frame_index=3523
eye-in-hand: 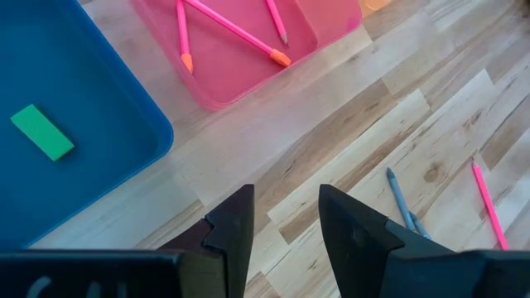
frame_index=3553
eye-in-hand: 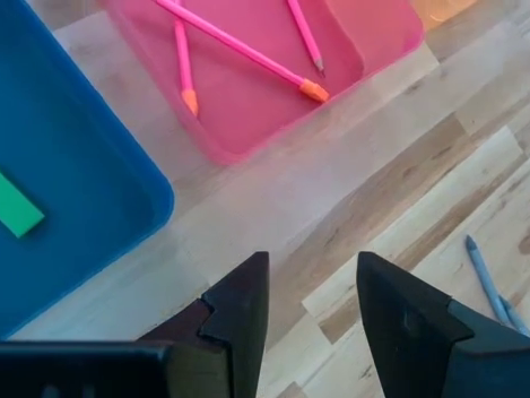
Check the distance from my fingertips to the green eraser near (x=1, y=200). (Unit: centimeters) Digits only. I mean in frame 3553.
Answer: 22.8
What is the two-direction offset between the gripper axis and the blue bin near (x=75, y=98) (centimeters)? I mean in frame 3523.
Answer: left by 18.2, up by 1.9
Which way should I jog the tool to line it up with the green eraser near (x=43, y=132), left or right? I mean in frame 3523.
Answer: left
